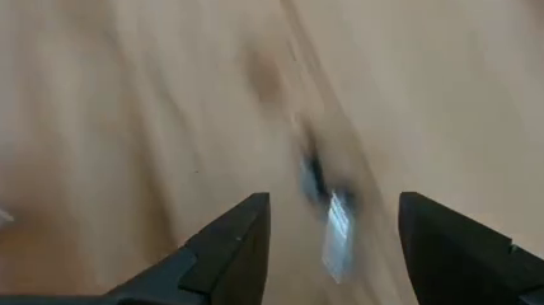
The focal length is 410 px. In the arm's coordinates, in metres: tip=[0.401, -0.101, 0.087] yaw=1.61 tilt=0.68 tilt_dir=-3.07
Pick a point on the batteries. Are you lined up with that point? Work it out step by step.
Batteries: at (336, 240)
Spot straight below the gripper: (330, 244)
Offset right in the picture ≈ 0.003 m
Offset up in the picture ≈ 0.002 m
Picture right, in the arm's axes = (cos(yaw), sin(yaw)) = (cos(1.61), sin(1.61)) = (-0.039, 0.999)
Picture up, in the arm's axes = (-sin(yaw), cos(yaw)) = (-0.999, -0.039)
Move = offset right × picture right + offset up × picture up = 0.003 × (-0.039, 0.999) + 0.002 × (-0.999, -0.039) = (-0.002, 0.003) m
New position = tip + move = (0.401, -0.101) + (-0.002, 0.003) = (0.399, -0.098) m
Distance to move = √((-0.002)² + 0.003²) = 0.004 m
Lined up (within 0.02 m)? 0.004 < 0.02, so yes
